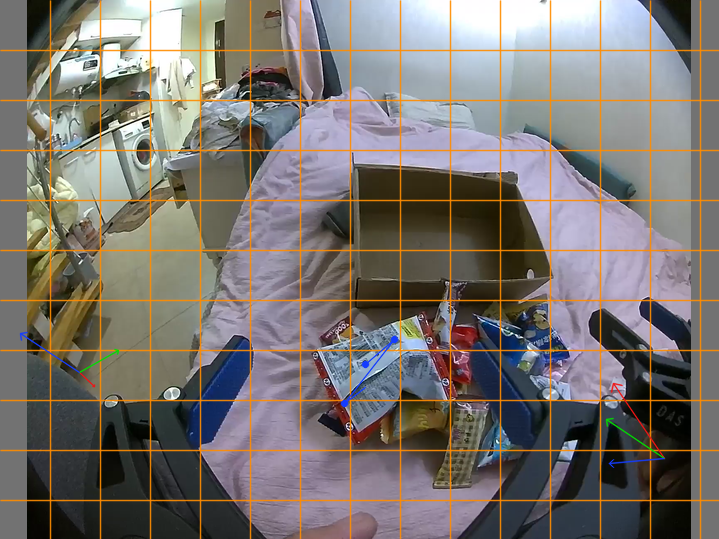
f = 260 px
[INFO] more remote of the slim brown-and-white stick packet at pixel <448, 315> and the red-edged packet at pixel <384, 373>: The slim brown-and-white stick packet.
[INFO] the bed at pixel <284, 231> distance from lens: 462 mm.
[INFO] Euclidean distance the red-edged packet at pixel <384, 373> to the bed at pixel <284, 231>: 348 mm.
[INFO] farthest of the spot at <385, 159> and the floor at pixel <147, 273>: The floor at pixel <147, 273>.
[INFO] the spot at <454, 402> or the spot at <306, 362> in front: The spot at <454, 402>.
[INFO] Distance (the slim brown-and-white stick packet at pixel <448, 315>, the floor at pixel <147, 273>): 1489 mm.
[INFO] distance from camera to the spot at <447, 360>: 227 mm.
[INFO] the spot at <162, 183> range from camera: 1989 mm.
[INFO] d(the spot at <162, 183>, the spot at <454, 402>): 2986 mm.
